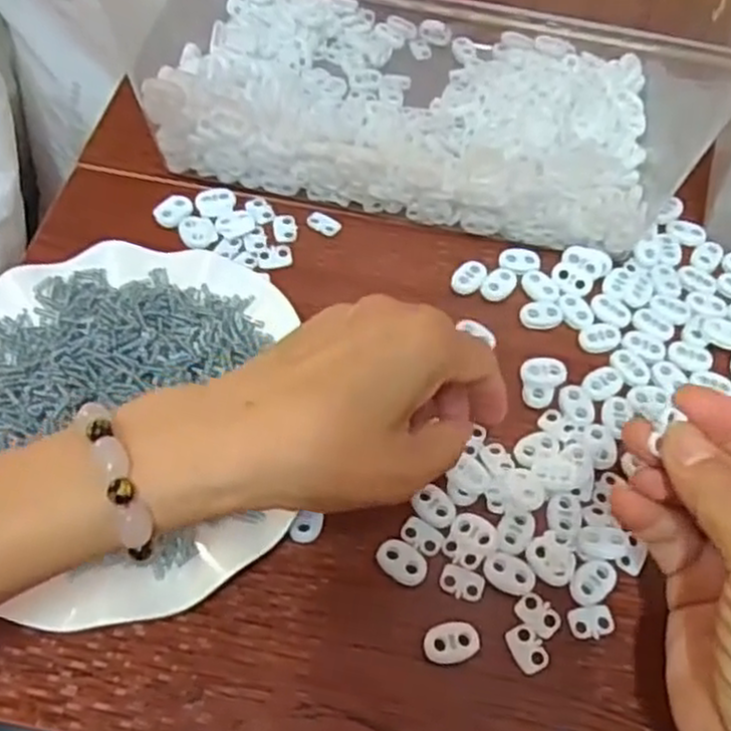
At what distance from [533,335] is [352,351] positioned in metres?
0.17

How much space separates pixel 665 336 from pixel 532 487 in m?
0.12

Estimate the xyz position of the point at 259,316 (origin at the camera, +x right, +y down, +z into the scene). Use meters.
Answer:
(-0.052, -0.024, 0.377)

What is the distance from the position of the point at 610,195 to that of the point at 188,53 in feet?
0.83

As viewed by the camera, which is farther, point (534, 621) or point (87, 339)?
point (87, 339)

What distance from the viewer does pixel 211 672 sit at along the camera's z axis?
31.4cm

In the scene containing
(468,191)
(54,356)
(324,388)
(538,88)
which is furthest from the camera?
(538,88)

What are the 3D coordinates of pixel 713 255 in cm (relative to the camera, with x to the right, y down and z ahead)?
(19.6, -6.2, 43.3)

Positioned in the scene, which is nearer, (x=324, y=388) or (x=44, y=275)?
(x=324, y=388)

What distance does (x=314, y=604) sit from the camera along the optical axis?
0.33 metres

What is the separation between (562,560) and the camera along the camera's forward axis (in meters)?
0.33

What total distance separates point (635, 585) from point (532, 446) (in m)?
0.08

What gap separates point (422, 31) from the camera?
1.697 feet

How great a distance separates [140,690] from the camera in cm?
30.5

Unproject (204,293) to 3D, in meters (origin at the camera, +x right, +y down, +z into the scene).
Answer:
(-0.080, -0.036, 0.383)

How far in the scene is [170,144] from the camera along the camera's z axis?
427mm

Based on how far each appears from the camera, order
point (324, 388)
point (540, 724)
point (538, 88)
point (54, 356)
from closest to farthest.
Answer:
point (324, 388), point (540, 724), point (54, 356), point (538, 88)

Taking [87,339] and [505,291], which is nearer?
[87,339]

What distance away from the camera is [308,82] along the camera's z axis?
1.576 ft

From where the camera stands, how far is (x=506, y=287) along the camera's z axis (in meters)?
0.41

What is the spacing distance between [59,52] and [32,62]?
5.5 cm

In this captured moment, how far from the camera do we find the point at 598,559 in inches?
13.21

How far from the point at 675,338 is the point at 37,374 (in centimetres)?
31.9
